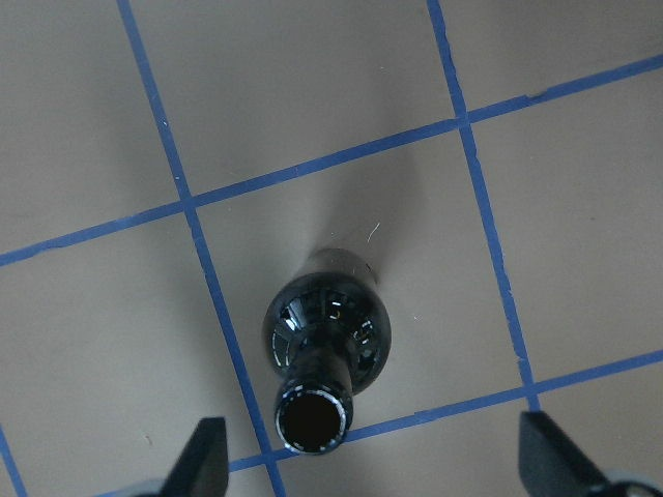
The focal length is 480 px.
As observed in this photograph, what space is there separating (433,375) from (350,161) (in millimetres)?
199

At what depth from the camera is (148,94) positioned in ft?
1.306

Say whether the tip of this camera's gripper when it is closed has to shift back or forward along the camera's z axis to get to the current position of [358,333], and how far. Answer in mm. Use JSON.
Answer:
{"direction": "forward", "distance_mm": 87}

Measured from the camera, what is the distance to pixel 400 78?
15.27 inches

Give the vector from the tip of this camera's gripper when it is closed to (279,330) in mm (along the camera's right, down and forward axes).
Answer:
(-42, -15, 95)

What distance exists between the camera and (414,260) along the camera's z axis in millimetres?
406

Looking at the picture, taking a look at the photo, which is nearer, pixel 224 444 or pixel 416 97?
pixel 224 444

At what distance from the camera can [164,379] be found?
1.408ft

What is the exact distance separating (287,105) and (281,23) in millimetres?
65

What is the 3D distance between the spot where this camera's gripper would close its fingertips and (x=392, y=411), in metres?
0.281

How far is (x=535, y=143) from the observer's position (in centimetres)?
39.0

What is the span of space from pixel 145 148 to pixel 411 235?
0.775 ft

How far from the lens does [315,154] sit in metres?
0.399

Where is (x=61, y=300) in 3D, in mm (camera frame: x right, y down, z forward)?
(-245, 49, 424)

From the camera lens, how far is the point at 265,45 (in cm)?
38.9

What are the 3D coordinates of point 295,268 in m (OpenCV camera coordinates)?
(-0.036, 0.020, 0.412)

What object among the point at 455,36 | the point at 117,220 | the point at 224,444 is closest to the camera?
the point at 224,444

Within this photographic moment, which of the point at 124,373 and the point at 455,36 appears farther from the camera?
the point at 124,373

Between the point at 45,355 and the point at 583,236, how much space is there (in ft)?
1.583

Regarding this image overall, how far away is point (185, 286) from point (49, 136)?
0.172 m

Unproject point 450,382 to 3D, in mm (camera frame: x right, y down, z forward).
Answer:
(98, 120, 418)

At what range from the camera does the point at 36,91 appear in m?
0.402

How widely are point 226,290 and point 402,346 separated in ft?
0.527

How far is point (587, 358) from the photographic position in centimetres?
41.0

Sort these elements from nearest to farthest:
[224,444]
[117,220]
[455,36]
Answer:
[224,444] < [455,36] < [117,220]

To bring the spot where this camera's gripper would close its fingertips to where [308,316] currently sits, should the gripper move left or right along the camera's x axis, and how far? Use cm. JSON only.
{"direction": "left", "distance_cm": 2.6}

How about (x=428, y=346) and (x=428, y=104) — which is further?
(x=428, y=346)
